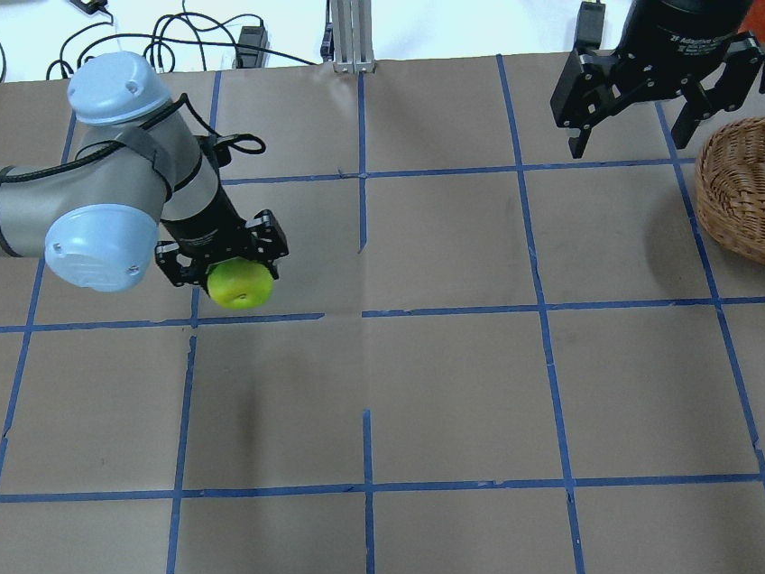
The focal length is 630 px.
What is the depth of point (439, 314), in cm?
87.5
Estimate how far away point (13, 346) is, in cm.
89.7
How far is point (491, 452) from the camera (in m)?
0.796
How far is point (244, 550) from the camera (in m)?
0.764
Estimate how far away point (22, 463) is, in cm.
82.6
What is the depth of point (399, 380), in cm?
83.9
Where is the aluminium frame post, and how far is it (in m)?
(352, 19), 0.967 m
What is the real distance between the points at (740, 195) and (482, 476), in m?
0.558
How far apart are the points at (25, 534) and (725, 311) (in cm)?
95.8
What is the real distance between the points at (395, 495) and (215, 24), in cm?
96.5
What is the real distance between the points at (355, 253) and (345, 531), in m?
0.390
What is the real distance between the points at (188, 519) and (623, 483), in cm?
53.6
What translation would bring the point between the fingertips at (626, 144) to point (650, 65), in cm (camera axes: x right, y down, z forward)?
-3.3, -2.4, -11.6
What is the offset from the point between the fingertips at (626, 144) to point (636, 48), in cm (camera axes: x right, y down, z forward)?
-4.4, -3.6, -11.7
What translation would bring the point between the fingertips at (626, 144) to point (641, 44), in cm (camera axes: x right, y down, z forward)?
-4.3, -3.6, -12.3
